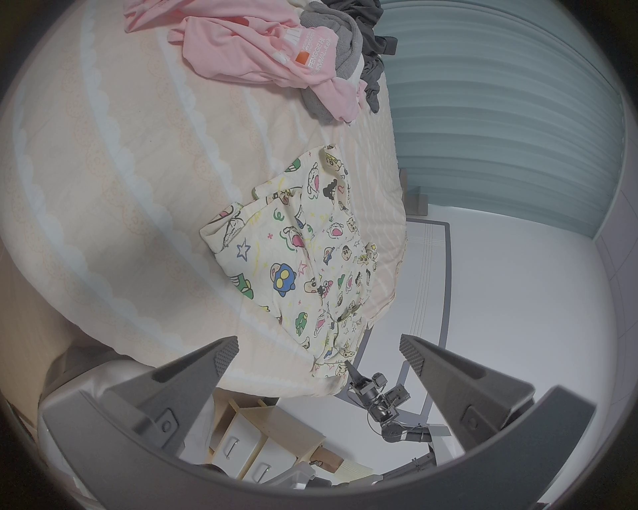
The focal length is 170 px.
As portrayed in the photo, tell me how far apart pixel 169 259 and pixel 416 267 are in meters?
1.276

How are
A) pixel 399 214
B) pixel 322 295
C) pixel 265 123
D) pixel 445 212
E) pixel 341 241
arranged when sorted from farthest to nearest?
pixel 445 212
pixel 399 214
pixel 341 241
pixel 322 295
pixel 265 123

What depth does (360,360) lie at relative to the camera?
84.1 centimetres

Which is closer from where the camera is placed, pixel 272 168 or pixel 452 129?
pixel 272 168

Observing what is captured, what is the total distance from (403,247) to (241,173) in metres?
1.027

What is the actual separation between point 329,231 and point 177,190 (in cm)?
28.3

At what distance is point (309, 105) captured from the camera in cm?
22.8

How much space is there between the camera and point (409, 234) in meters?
1.302

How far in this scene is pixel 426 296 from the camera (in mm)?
956

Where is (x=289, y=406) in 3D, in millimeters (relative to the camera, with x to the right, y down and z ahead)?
(-162, 868, 779)

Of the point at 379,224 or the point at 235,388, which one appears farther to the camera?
the point at 379,224

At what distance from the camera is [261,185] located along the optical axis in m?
0.191

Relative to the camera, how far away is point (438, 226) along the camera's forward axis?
129.0 cm

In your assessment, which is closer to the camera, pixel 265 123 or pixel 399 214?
pixel 265 123

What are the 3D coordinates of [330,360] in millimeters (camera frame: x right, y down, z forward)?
(33, 287, 423)

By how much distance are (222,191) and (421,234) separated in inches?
57.93

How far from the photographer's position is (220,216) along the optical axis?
6.13 inches

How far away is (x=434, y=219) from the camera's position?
1.349m

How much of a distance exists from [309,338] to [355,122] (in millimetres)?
569

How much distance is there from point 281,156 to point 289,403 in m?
1.152

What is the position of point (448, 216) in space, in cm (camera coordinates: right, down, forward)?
(120.2, -35.8, 133.8)

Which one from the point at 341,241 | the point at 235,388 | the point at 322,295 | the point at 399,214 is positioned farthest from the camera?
the point at 399,214

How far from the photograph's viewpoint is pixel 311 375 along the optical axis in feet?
1.313
